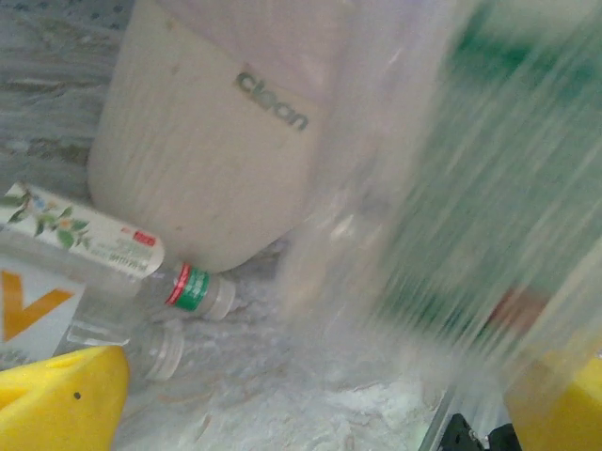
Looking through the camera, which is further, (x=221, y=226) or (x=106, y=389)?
(x=221, y=226)

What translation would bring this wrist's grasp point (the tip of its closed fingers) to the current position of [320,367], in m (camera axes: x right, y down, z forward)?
(0.016, 0.133, 0.344)

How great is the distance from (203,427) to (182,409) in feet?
0.080

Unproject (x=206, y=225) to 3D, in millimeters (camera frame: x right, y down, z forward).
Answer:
(-81, 0, 302)

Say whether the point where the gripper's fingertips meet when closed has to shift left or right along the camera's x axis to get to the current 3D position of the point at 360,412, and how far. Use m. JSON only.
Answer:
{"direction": "right", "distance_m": 0.065}

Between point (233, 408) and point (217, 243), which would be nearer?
point (217, 243)

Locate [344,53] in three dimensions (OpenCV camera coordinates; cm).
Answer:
(2.0, -8.9, 18.8)

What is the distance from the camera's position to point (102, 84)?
45.1cm

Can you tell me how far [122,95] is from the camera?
0.269 meters

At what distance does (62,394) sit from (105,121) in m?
0.283

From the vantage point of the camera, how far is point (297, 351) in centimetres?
42.7

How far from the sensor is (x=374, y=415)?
45.0 centimetres

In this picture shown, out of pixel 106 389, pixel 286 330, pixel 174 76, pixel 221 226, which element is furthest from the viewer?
pixel 286 330

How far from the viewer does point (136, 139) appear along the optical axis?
0.277 metres

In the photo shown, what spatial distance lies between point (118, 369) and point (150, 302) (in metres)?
0.279

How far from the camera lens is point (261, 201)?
10.86 inches

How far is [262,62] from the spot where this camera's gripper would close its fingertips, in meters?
0.158

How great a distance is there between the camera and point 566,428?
0.229ft

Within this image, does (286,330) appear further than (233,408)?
Yes

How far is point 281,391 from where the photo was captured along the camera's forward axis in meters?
0.388

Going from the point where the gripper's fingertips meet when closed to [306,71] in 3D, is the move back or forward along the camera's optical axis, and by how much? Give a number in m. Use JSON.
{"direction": "forward", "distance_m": 0.098}

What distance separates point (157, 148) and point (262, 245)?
0.126 metres

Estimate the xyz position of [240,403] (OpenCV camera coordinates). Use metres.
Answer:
(-0.063, 0.171, 0.352)

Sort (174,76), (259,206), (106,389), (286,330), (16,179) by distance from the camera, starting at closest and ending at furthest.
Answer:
(106,389) → (174,76) → (259,206) → (16,179) → (286,330)

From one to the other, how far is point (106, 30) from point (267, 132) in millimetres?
440

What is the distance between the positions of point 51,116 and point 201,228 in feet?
0.757

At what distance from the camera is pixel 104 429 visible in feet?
0.277
